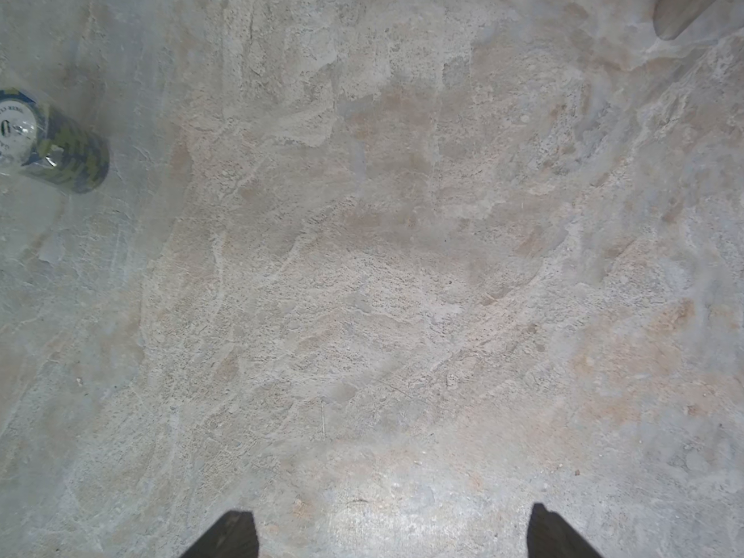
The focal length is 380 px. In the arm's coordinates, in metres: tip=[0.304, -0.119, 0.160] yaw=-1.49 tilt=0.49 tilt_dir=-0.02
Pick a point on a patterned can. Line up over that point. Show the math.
Patterned can: at (42, 139)
Where the gripper would land: (382, 394)
Gap right in the picture ≈ -0.176 m
Gap up in the picture ≈ 0.133 m
Picture right, in the arm's axes = (cos(yaw), sin(yaw)) = (cos(-1.49), sin(-1.49)) = (0.081, -0.997)
Picture up, in the arm's axes = (-sin(yaw), cos(yaw)) = (0.997, 0.081)
Move = gap right × picture right + gap up × picture up = -0.176 × (0.081, -0.997) + 0.133 × (0.997, 0.081) = (0.118, 0.186) m
Goal = tip + move = (0.304, -0.119) + (0.118, 0.186) = (0.422, 0.067) m
Length of the move = √(0.118² + 0.186²) = 0.220 m
Lined up before the move (within 0.02 m)? 0.220 ≥ 0.02, so no
